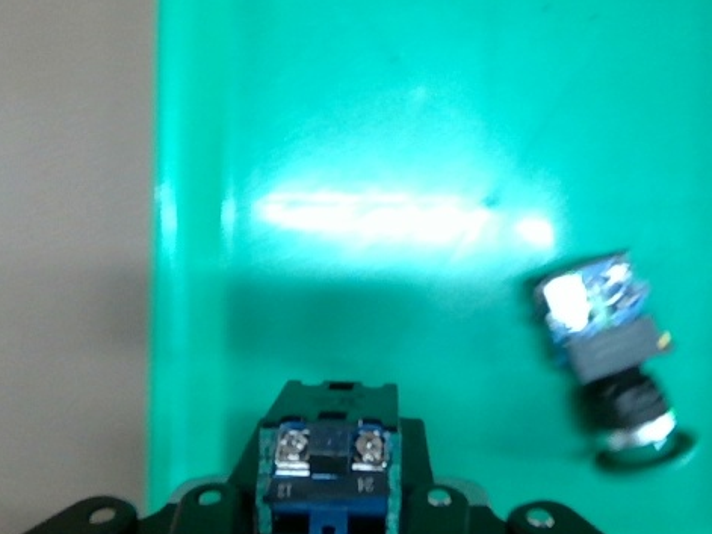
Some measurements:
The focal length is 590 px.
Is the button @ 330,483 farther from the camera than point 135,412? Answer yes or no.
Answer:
No.
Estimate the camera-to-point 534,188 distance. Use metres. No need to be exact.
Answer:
Approximately 0.23 meters.
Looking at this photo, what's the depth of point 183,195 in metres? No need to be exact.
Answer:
Approximately 0.21 meters.
